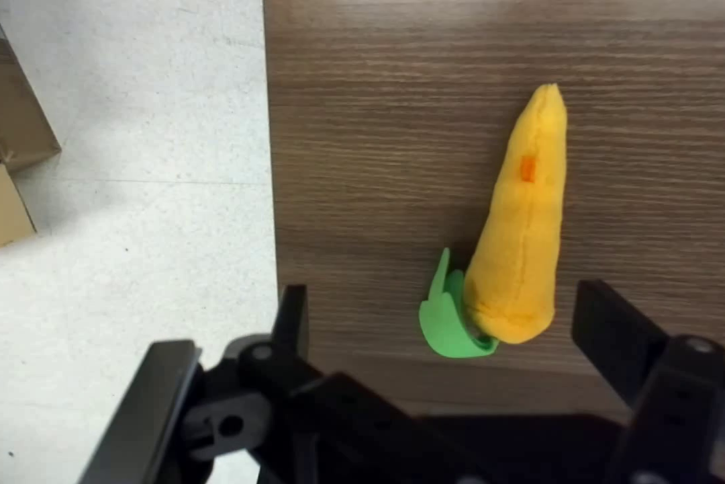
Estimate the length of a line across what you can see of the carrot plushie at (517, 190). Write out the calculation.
True span ≈ 9.8 cm
Endpoints: (505, 342), (524, 109)
Span in the image = √((524 − 505)² + (342 − 109)²) = 234 px
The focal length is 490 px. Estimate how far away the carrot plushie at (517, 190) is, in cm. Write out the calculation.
Distance from the camera = focal length × true span ÷ span in the image = 490 × 9.8 ÷ 234 = 20.5 cm
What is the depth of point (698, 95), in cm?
21.4
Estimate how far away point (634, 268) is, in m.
0.244
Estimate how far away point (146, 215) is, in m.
1.114
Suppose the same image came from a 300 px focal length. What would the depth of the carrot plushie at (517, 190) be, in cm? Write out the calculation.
Distance from the camera = focal length × true span ÷ span in the image = 300 × 9.8 ÷ 234 = 12.6 cm
